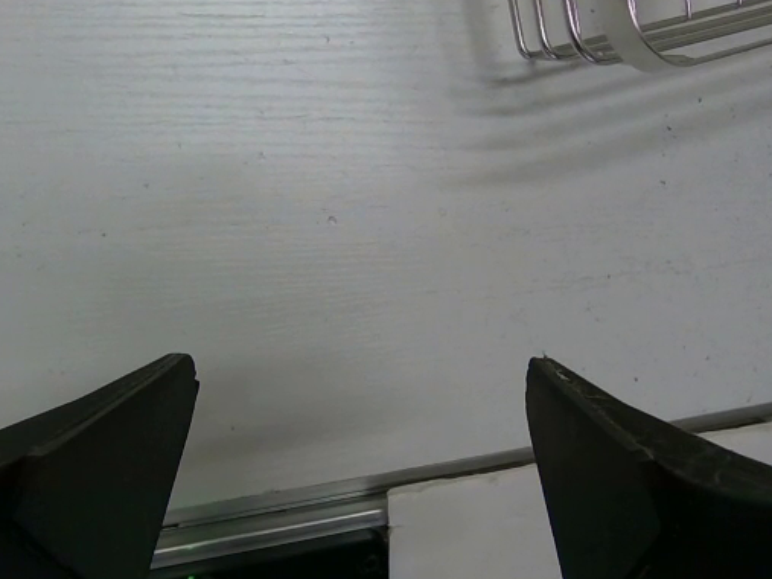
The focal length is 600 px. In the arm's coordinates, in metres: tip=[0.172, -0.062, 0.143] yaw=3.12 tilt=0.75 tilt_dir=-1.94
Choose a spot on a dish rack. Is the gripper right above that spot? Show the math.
Dish rack: pixel (652, 0)
Going straight down, the gripper lands at: (281, 287)
Error right in the picture ~ 0.186 m
Error up in the picture ~ 0.137 m
Picture right, in the arm's axes = (cos(yaw), sin(yaw)) = (cos(3.12), sin(3.12)) = (-1.000, 0.022)
Picture up, in the arm's axes = (-sin(yaw), cos(yaw)) = (-0.022, -1.000)
Move = error right * picture right + error up * picture up = 0.186 * (-1.000, 0.022) + 0.137 * (-0.022, -1.000) = (-0.189, -0.133) m
Goal = tip + move = (0.172, -0.062) + (-0.189, -0.133) = (-0.017, -0.195) m
Distance to move = sqrt((-0.189)**2 + (-0.133)**2) = 0.231 m
Lined up (within 0.02 m)? 0.231 >= 0.02, so no
